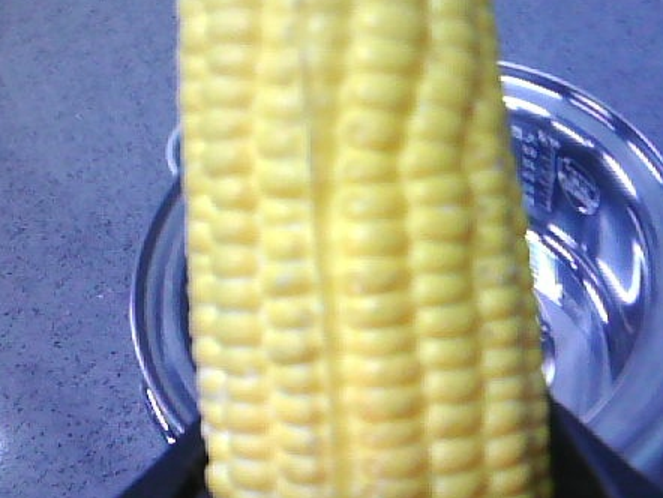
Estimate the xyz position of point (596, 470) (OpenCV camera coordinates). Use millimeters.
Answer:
(30, 25, 84)

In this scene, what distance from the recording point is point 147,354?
298 millimetres

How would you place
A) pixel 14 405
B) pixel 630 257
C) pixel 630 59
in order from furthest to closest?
1. pixel 630 59
2. pixel 14 405
3. pixel 630 257

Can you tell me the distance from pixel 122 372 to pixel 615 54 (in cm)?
42.6

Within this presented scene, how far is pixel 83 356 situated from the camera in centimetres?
47.2

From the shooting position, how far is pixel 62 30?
0.704m

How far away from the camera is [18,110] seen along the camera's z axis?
2.098 ft

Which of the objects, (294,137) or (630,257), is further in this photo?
(630,257)

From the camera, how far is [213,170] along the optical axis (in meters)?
0.087

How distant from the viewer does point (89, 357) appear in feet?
1.544

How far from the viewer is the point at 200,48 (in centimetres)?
8.8

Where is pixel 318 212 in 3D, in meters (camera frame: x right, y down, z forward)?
(-0.001, -0.004, 0.083)

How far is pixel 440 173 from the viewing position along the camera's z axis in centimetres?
8.6

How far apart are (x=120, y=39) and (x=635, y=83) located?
44.1cm

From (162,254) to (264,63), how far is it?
26.3 centimetres

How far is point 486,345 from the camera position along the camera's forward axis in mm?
87

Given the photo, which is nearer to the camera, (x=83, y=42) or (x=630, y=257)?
(x=630, y=257)

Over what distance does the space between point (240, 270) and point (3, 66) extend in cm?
68.0

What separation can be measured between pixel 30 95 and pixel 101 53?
0.233ft

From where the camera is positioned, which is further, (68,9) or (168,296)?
(68,9)

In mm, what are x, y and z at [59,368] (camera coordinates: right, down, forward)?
(-169, 74, 470)

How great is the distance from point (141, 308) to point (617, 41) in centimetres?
44.0

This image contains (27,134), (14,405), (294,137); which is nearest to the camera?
(294,137)
